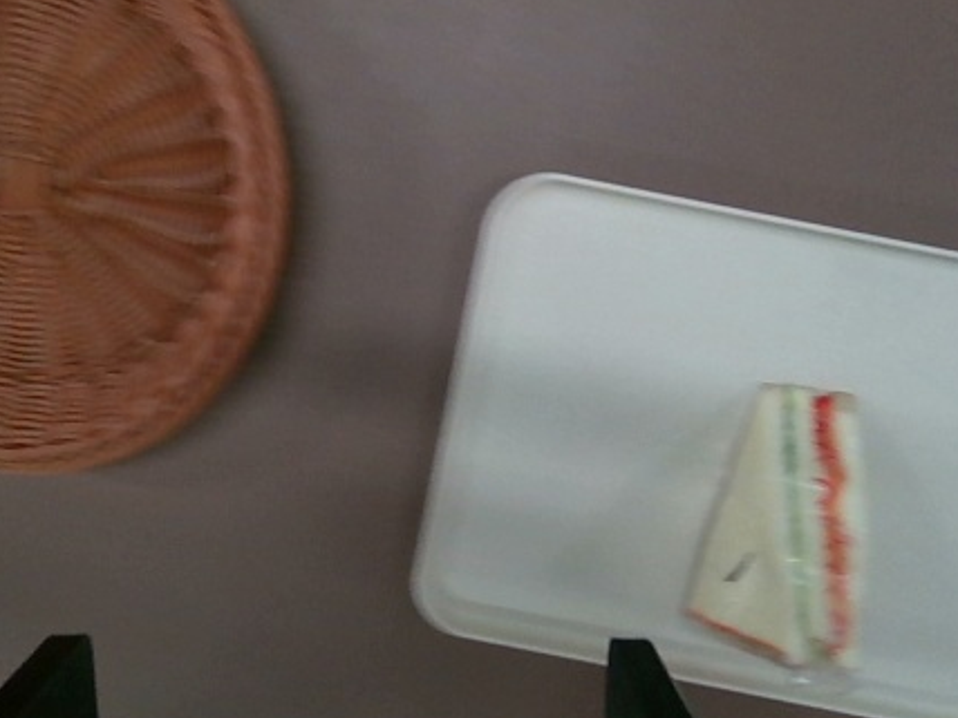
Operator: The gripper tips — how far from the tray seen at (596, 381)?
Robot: 0.330 m
